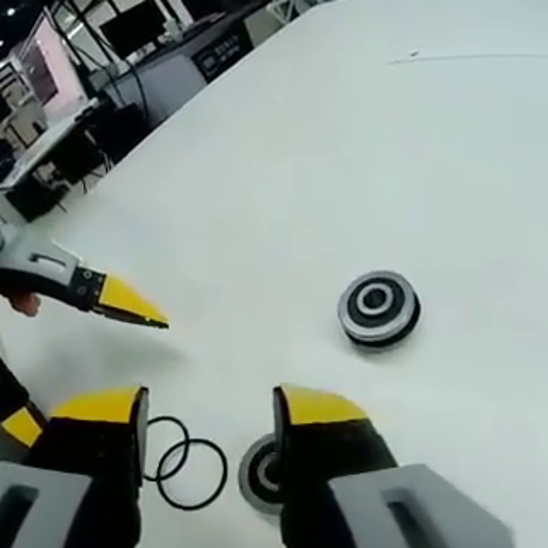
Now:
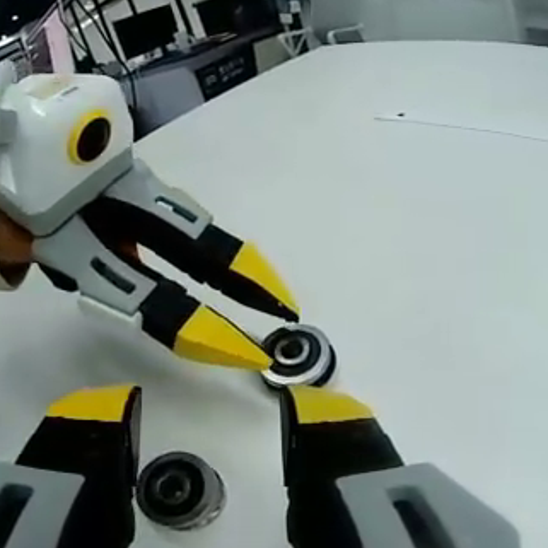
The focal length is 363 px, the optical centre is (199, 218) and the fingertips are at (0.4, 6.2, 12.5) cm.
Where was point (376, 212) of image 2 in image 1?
[415, 152]
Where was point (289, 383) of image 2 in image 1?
[372, 335]
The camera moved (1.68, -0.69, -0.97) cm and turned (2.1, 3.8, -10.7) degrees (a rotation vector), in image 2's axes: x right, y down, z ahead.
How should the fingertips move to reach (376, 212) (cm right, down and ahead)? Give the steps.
Match in image 1: (415, 152)
Lens distortion: too large to triangulate
Depth: about 28.3 cm
Right of the camera: about 15.0 cm
Down from the camera: about -0.5 cm
From the fingertips = (right, down, depth) - fingertips = (15.0, -0.5, 28.3) - (0.4, 6.2, 12.5) = (14.6, -6.7, 15.8) cm
If I closed now, would that point be between the fingertips? no
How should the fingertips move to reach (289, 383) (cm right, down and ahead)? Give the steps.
Match in image 1: (372, 335)
Lens distortion: too large to triangulate
Depth: about 16.9 cm
Right of the camera: about 4.6 cm
Down from the camera: about 8.5 cm
From the fingertips = (right, down, depth) - fingertips = (4.6, 8.5, 16.9) - (0.4, 6.2, 12.5) = (4.2, 2.3, 4.4) cm
If I closed now, would that point be between the fingertips? no
